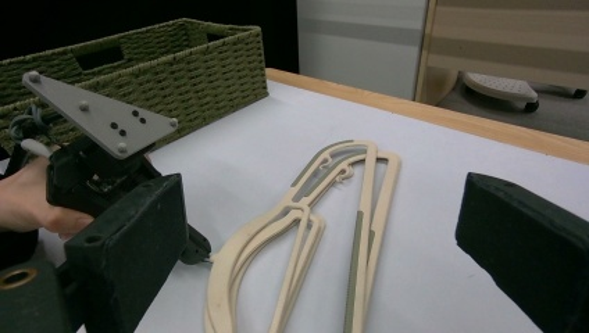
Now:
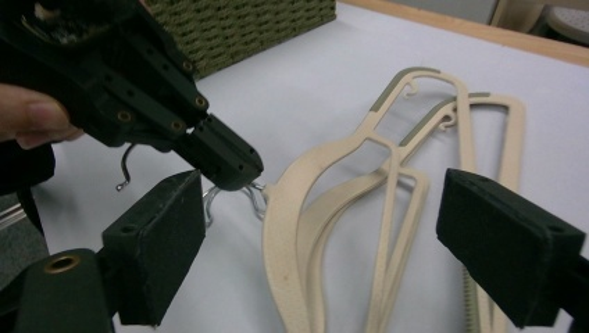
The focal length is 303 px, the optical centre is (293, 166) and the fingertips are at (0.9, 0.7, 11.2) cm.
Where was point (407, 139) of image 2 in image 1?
[310, 191]
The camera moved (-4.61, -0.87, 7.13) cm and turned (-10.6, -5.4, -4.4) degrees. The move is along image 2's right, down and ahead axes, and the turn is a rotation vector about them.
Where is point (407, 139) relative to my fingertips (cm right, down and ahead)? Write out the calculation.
In image 1: (310, 191)
Lens distortion: small
Without the rotation = (310, 191) rotated by (10.6, 5.4, 4.4) degrees = (339, 137)
Shift in x = 339 − 407 = -68 px
Pixels from centre = 339 − 293 = 46 px
Depth = (focal length × move right − pixels from centre × move ahead) ÷ shift = (303 × (-4.61) − 46 × 7.13) ÷ (-68) = (-1396.83 − 327.98) ÷ (-68) = -1724.81 ÷ (-68) = 25.4 cm
Right of the camera = (x − centre x) × depth ÷ focal length = (407 − 293) × 25.4 ÷ 303 = 9.6 cm
Down from the camera = (y − centre y) × depth ÷ focal length = (139 − 166) × 25.4 ÷ 303 = -2.3 cm
From the fingertips = (right, down, depth) − fingertips = (9.6, -2.3, 25.4) − (0.9, 0.7, 11.2) = (8.7, -3.0, 14.2) cm
Is that point where the fingertips would close? no
